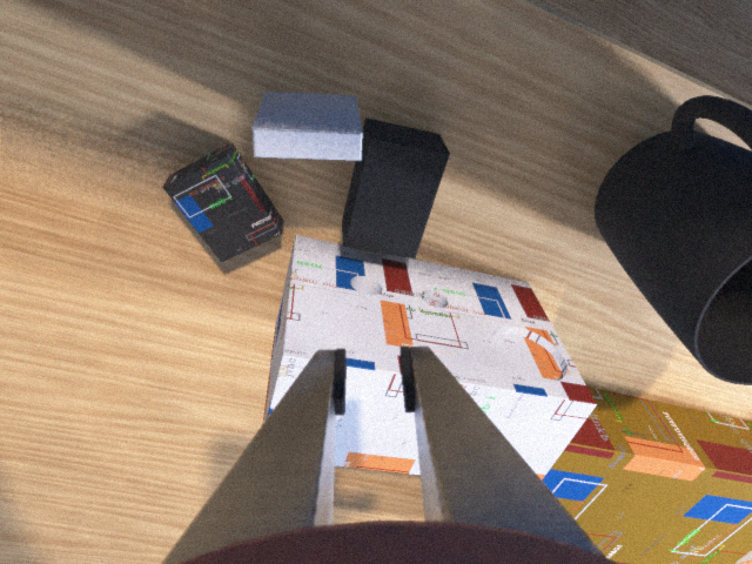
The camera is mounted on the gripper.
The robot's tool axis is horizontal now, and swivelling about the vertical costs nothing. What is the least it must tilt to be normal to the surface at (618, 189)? 5 deg.
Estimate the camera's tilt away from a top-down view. 35 deg.
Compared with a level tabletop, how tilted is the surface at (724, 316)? 89 deg.
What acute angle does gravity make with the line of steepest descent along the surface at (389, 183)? 90 deg.
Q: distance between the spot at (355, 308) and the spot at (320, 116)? 4 inches.
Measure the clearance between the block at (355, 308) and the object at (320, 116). 3 inches.
